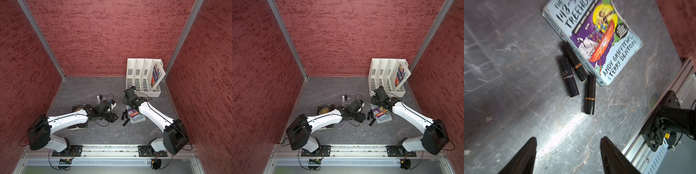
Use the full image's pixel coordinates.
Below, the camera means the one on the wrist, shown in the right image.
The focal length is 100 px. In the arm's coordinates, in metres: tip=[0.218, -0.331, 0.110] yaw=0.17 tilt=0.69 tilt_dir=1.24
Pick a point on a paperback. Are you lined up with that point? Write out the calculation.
Paperback: at (603, 37)
Going straight down, the gripper lands at: (549, 120)
Gap right in the picture ≈ 0.109 m
Gap up in the picture ≈ 0.164 m
Picture right, in the arm's axes = (cos(yaw), sin(yaw)) = (cos(0.17), sin(0.17)) = (0.986, 0.169)
Picture up, in the arm's axes = (-sin(yaw), cos(yaw)) = (-0.169, 0.986)
Move = gap right * picture right + gap up * picture up = 0.109 * (0.986, 0.169) + 0.164 * (-0.169, 0.986) = (0.080, 0.180) m
Goal = tip + move = (0.218, -0.331) + (0.080, 0.180) = (0.298, -0.151) m
Distance to move = sqrt(0.080^2 + 0.180^2) = 0.197 m
Lined up (within 0.02 m)? 0.197 >= 0.02, so no
